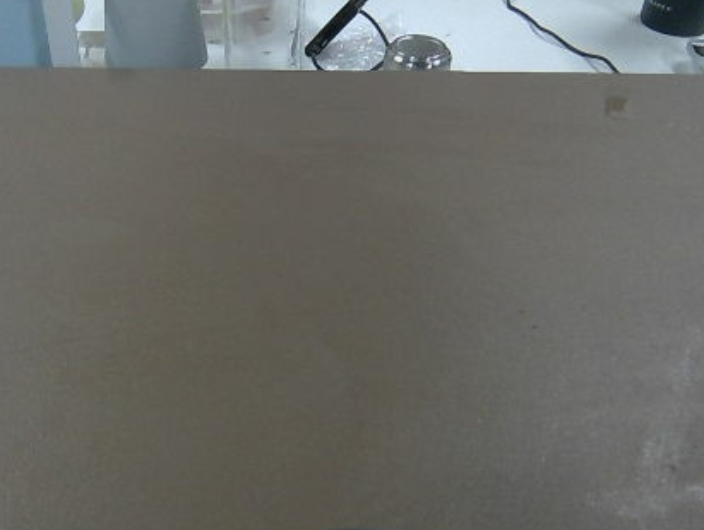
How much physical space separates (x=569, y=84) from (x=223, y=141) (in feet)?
0.760

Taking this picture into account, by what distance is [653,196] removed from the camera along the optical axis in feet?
1.440

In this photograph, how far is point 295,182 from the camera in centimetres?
42.7

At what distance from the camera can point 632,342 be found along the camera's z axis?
0.351m

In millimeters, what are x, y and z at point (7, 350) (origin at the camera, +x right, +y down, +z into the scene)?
(-143, 35, 319)

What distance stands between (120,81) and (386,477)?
0.329 meters

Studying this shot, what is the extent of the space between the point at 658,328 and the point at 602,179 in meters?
0.117

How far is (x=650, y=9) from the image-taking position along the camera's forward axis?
87.1 centimetres

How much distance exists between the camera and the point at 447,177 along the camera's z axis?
441 millimetres

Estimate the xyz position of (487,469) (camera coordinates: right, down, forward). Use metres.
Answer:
(0.049, 0.075, 0.294)

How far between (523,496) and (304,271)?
14.3 centimetres

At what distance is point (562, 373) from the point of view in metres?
0.334

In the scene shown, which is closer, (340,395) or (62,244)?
(340,395)

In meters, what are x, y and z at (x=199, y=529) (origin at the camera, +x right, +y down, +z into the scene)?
(-0.052, 0.090, 0.264)

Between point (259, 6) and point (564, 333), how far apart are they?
323 millimetres

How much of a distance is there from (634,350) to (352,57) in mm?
490

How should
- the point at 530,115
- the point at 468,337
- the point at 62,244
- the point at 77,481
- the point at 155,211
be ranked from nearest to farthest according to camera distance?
1. the point at 77,481
2. the point at 468,337
3. the point at 62,244
4. the point at 155,211
5. the point at 530,115

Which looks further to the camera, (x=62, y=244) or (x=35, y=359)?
(x=62, y=244)

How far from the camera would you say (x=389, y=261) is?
38.2cm

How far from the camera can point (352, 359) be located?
0.330 m

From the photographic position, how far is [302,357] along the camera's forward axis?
12.95 inches

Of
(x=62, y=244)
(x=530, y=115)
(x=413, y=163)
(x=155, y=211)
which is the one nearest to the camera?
(x=62, y=244)

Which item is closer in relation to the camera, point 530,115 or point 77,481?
point 77,481
